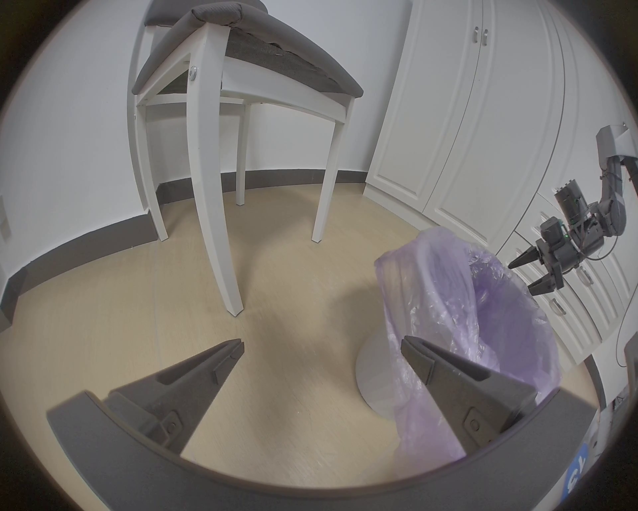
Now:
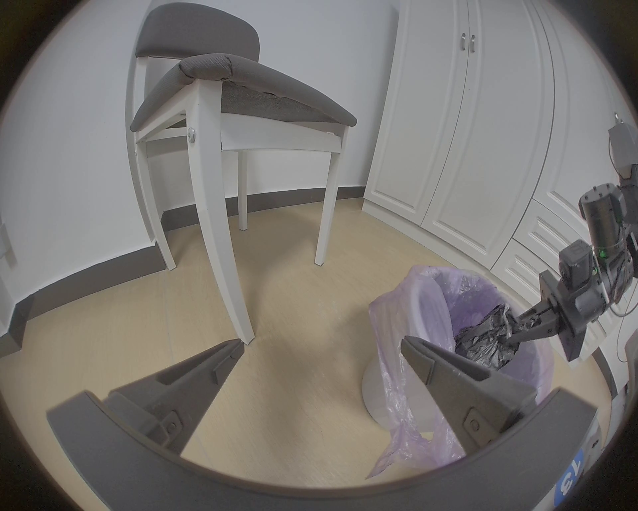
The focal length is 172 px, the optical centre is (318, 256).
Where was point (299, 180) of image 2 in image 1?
[300, 160]
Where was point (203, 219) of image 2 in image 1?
[194, 163]
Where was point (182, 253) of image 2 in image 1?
[175, 225]
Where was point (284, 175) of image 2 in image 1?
[285, 153]
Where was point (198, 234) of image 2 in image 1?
[192, 206]
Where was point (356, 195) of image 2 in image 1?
[357, 180]
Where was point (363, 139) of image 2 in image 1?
[367, 125]
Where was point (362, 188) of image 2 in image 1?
[364, 173]
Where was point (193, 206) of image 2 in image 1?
[189, 178]
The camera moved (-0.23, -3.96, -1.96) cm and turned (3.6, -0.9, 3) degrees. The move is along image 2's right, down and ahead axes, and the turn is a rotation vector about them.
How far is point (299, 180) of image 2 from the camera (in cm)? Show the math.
In image 1: (300, 160)
Lens distortion: too large to triangulate
Estimated depth ≈ 92.3 cm
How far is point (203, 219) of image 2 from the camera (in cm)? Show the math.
In image 1: (194, 163)
Lens distortion: too large to triangulate
Estimated depth ≈ 16.7 cm
